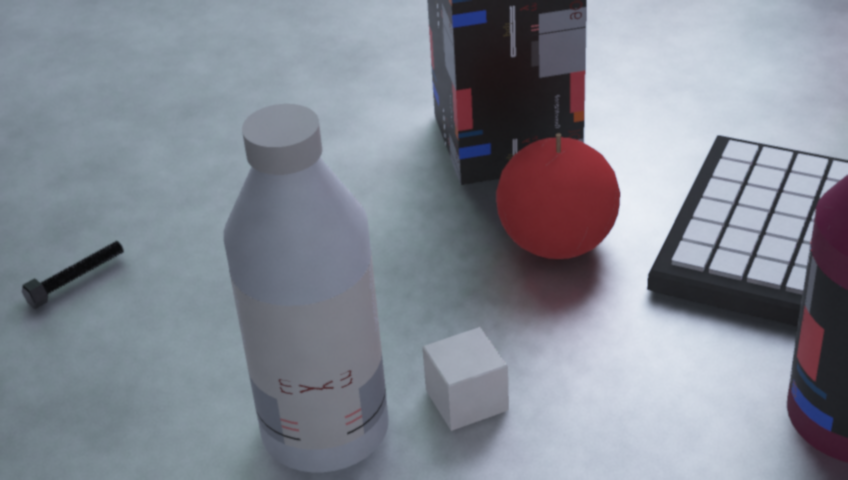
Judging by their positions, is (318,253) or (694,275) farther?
(694,275)

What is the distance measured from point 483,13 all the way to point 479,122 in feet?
0.22

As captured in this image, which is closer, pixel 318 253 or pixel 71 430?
pixel 318 253

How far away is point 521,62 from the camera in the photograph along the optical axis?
0.73 m

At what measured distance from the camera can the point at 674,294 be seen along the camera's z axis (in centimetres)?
68.8

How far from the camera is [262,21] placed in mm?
933

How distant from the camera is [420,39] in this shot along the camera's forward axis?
2.961 ft

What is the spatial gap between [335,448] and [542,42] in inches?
9.92

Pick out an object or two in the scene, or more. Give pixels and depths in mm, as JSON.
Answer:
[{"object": "bottle", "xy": [305, 298], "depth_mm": 550}, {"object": "cube", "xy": [466, 378], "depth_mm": 613}]

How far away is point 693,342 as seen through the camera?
0.67 m

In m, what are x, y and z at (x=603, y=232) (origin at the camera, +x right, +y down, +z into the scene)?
(0.091, -0.004, 0.696)

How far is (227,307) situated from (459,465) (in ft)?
0.53

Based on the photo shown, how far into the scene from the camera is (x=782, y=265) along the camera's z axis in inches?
26.75

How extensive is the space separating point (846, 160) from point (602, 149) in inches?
5.32

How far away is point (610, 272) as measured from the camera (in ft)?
2.33

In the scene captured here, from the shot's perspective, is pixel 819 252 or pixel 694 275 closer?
pixel 819 252

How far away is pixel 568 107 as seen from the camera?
75.6cm

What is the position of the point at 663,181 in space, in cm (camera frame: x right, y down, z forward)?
(13.3, -3.3, 76.7)
